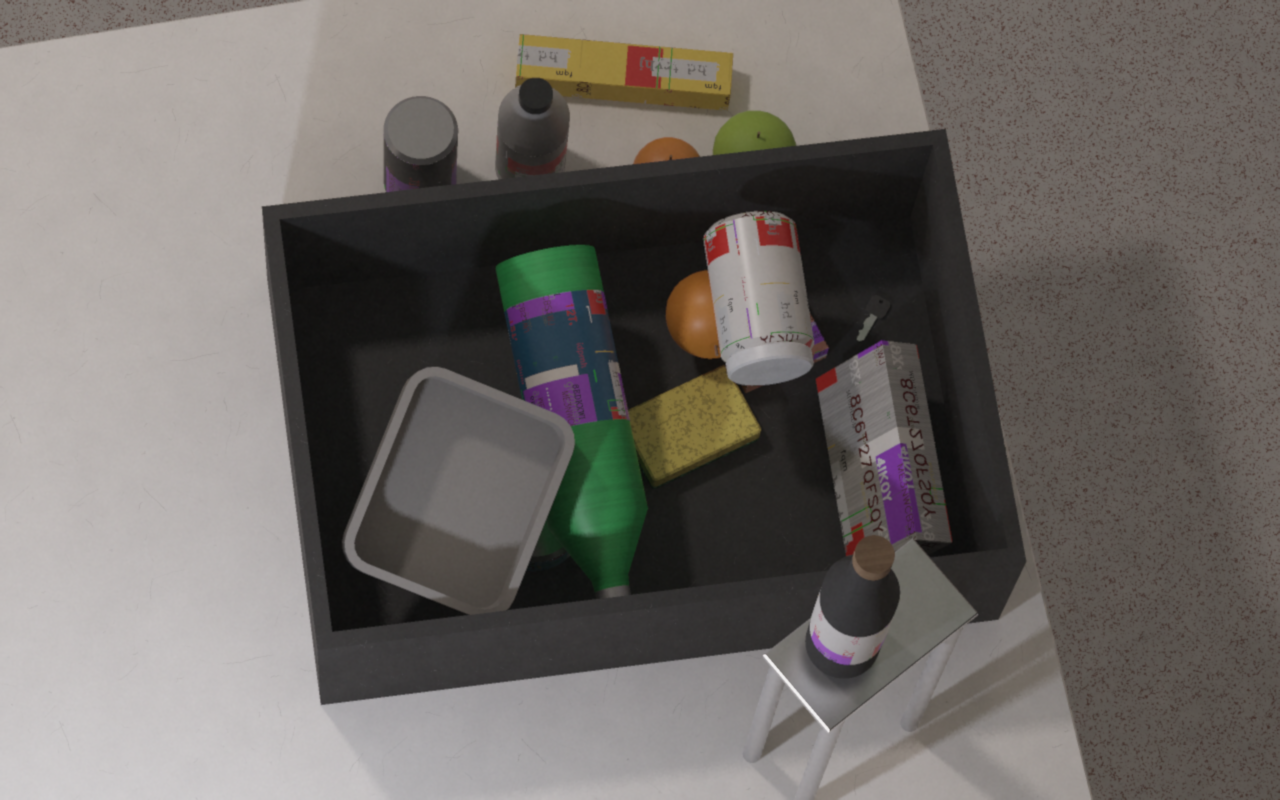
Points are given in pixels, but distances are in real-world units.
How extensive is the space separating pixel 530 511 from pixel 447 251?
282 millimetres

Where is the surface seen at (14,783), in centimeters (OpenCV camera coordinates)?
(-53.6, 32.9, 353.4)

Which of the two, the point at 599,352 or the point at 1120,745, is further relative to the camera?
the point at 1120,745

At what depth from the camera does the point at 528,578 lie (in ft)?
11.875

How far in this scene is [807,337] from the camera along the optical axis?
3543 millimetres

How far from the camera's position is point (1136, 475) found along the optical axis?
172.03 inches

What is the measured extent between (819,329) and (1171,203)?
0.882m

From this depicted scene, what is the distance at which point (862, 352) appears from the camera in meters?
3.626

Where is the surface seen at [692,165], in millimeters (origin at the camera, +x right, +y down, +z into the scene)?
(46, -204, 3580)

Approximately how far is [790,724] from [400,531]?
38.5 centimetres

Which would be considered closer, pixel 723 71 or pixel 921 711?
pixel 921 711

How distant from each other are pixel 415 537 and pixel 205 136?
0.474 metres

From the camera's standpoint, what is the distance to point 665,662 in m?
3.604

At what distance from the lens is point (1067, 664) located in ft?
14.089

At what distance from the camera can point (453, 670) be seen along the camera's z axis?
11.585 feet

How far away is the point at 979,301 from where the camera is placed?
4427 millimetres

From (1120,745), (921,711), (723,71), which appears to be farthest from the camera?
(1120,745)
